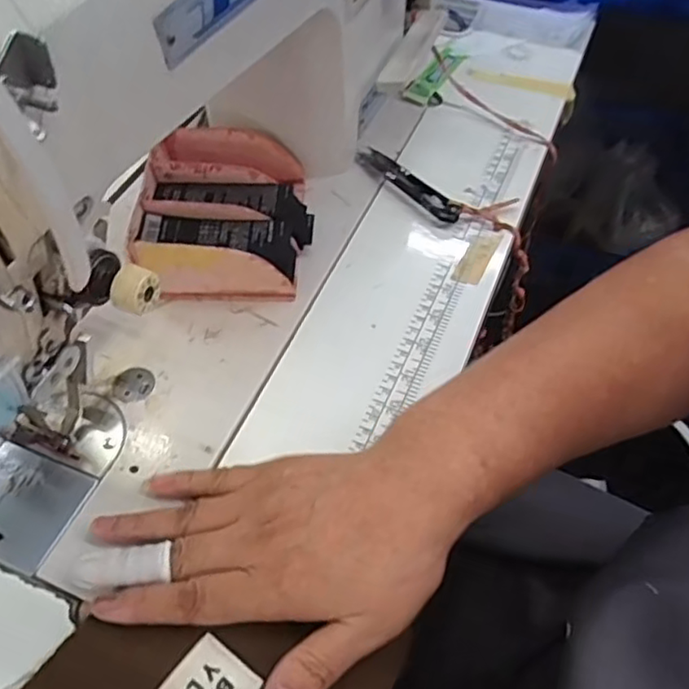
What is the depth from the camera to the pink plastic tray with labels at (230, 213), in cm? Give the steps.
Edge pixels: (130, 223), (313, 223)
Real size parallel to the image plane: about 12.6 cm
Apparent size = 313 - 130 = 183 px
Focal length: about 640 px
Distance from the camera = focal length * real size / apparent size = 640 * 12.6 / 183 = 44.1 cm
